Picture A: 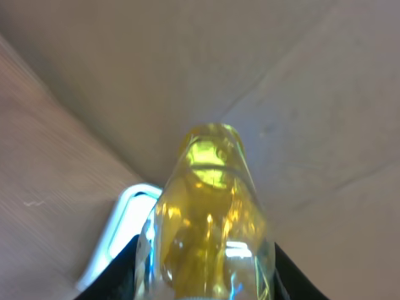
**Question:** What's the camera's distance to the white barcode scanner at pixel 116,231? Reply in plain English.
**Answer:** The picture puts the white barcode scanner at pixel 116,231 at a depth of 37.9cm.

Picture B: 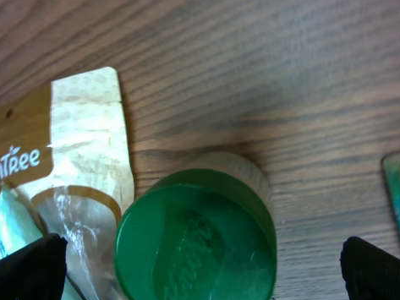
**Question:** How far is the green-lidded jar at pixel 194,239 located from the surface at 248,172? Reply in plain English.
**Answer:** The actual distance between the green-lidded jar at pixel 194,239 and the surface at 248,172 is close to 5.1cm.

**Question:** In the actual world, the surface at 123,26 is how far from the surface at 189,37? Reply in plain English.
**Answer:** The vector from the surface at 123,26 to the surface at 189,37 has a length of 4.7cm.

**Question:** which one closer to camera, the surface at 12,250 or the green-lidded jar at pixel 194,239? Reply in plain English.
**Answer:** Comparing the surface at 12,250 with the green-lidded jar at pixel 194,239, the nearer to the camera is the green-lidded jar at pixel 194,239.

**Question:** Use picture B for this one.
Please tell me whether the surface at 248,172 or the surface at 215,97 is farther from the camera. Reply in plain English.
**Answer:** As for the surface at 248,172 and the surface at 215,97, the farther away is the surface at 215,97.

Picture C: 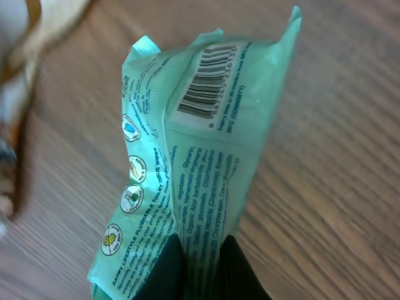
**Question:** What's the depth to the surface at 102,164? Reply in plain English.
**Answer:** The camera sees the surface at 102,164 at a depth of 17.3cm.

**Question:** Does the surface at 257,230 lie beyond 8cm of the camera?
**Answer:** Yep.

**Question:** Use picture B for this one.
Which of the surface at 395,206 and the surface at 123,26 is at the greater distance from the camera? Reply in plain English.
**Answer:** Between the surface at 395,206 and the surface at 123,26, the more distant from the lens is the surface at 123,26.

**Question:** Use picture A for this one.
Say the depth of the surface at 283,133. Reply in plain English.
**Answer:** Seen from the camera, the surface at 283,133 lies at a depth of 30.7cm.

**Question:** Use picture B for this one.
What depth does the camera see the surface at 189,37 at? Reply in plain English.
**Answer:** From the lens, the surface at 189,37 is about 17.7cm away.

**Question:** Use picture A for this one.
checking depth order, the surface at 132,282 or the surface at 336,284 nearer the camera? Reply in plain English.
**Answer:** For the surface at 132,282 versus the surface at 336,284, closer to the camera is the surface at 132,282.

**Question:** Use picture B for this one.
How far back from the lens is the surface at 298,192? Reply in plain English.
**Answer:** The distance between the lens and the surface at 298,192 is 17.5cm.

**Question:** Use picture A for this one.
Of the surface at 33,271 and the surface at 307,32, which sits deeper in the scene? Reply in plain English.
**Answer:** Of the surface at 33,271 and the surface at 307,32, the more remote from the camera is the surface at 33,271.

